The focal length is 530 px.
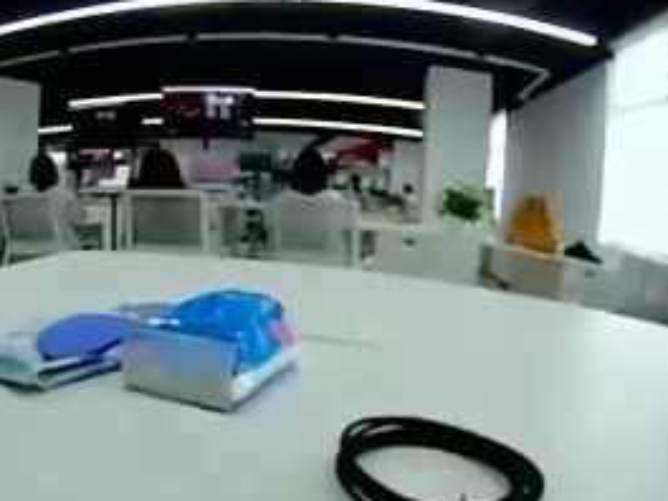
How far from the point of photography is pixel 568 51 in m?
5.023

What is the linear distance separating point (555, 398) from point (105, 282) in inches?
28.09

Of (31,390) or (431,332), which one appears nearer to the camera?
(31,390)

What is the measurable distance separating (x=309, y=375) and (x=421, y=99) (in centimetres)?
600.3

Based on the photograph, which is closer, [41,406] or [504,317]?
[41,406]

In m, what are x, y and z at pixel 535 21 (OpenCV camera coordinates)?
(1.917, -2.191, 4.420)

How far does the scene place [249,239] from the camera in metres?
3.916

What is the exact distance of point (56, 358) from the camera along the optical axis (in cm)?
41.5

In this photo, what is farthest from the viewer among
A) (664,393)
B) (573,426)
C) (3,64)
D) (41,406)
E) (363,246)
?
(3,64)

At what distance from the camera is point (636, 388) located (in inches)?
23.62

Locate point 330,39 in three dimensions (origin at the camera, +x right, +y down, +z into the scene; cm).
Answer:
(7.1, -225.7, 543.0)

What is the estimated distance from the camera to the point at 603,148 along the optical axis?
14.348 ft

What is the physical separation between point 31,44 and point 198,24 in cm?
178.2

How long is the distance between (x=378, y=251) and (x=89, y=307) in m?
3.153

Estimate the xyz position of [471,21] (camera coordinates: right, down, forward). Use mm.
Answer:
(1479, -2373, 5021)

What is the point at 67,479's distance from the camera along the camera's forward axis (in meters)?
0.253

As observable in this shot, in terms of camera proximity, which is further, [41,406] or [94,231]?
[94,231]

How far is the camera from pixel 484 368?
1.898 feet

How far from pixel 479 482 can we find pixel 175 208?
339.1 cm

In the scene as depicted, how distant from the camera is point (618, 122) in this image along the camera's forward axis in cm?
417.1

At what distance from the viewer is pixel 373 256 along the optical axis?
3.760m

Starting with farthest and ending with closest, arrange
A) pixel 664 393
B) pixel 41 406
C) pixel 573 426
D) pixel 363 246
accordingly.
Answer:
pixel 363 246
pixel 664 393
pixel 573 426
pixel 41 406

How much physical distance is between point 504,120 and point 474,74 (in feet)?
2.246
